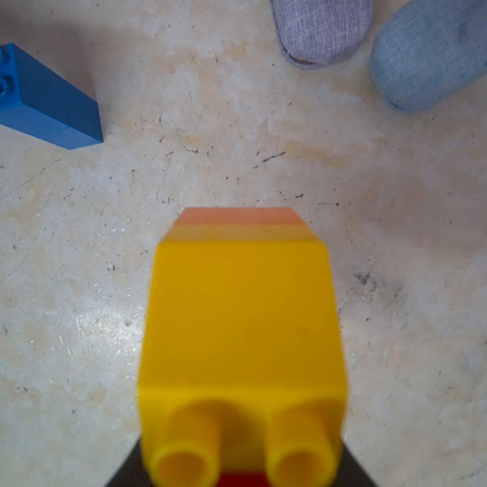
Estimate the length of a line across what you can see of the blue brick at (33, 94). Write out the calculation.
Actual span ≈ 4.3 cm
Edges: (20, 131), (44, 66)
Apparent span = sqrt((44 - 20)^2 + (131 - 66)^2) = 69 px
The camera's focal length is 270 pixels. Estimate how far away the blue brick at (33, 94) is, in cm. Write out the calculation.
Depth = focal length * actual span / apparent span = 270 * 4.3 / 69 = 16.8 cm
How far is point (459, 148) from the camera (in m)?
0.199
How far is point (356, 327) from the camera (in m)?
0.213
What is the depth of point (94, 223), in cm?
23.4
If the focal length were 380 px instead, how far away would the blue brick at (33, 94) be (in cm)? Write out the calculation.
Depth = focal length * actual span / apparent span = 380 * 4.3 / 69 = 23.7 cm
